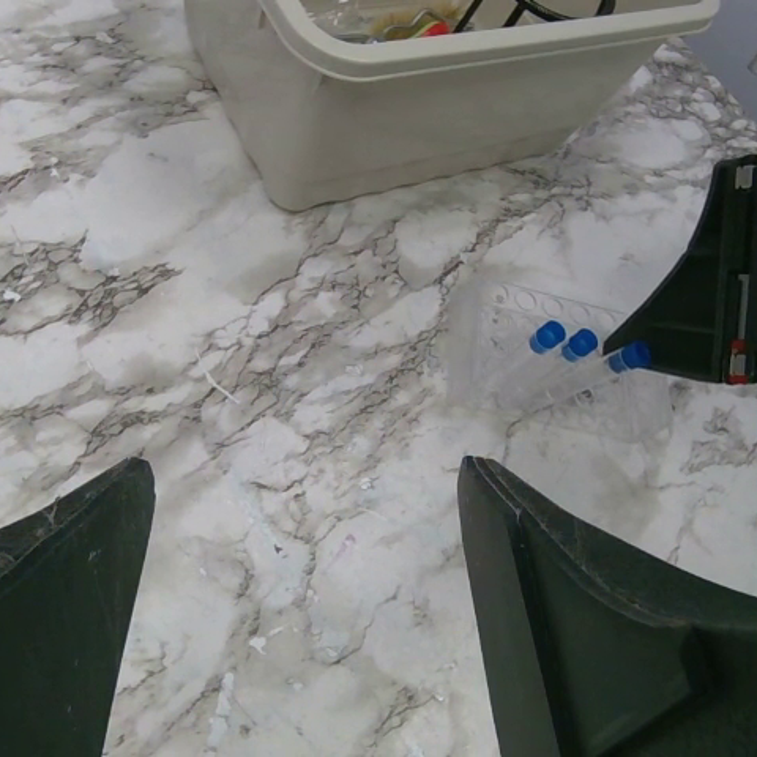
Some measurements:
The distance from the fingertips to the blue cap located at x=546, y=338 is two hundred thirty-one millimetres.
